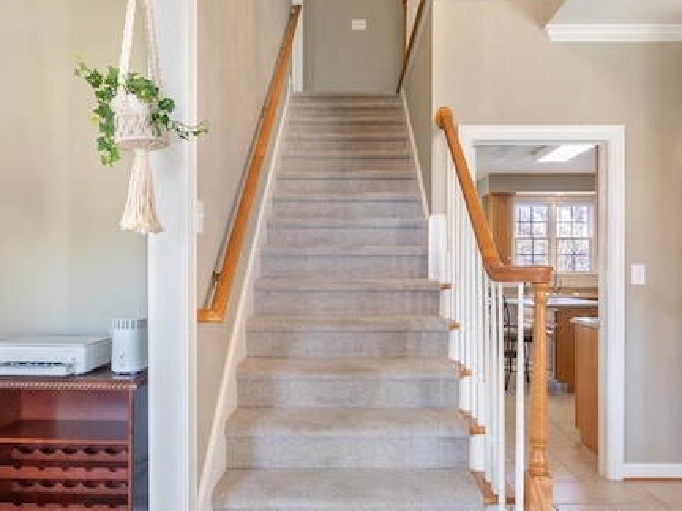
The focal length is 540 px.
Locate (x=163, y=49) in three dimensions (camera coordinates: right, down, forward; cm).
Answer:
(-58, -66, 177)

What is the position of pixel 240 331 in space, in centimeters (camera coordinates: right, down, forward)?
(-49, 38, 264)

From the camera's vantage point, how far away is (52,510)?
2.26 metres

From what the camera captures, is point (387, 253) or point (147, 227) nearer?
point (147, 227)

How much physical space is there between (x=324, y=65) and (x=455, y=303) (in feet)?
14.1

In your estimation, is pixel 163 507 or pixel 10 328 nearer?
pixel 163 507

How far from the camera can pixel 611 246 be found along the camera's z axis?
3303mm

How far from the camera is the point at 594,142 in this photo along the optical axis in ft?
11.1

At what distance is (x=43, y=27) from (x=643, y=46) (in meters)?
3.44

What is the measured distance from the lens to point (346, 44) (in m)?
6.24

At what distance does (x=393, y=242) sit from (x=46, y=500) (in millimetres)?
2325

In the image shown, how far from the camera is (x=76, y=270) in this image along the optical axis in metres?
2.76

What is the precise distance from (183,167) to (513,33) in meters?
2.46

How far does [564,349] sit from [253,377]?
422 centimetres

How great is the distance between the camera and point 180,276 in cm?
176

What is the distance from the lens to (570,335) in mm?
5629

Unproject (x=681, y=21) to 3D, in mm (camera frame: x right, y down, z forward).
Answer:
(2007, -1379, 3243)

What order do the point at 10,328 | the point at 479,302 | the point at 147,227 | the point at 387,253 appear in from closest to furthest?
the point at 147,227, the point at 479,302, the point at 10,328, the point at 387,253

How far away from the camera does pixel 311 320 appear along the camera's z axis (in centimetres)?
281

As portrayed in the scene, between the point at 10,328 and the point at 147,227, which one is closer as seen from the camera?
the point at 147,227

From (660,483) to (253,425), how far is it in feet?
8.36

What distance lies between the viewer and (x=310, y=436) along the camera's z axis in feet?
7.41

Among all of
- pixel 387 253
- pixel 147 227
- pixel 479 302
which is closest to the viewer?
pixel 147 227
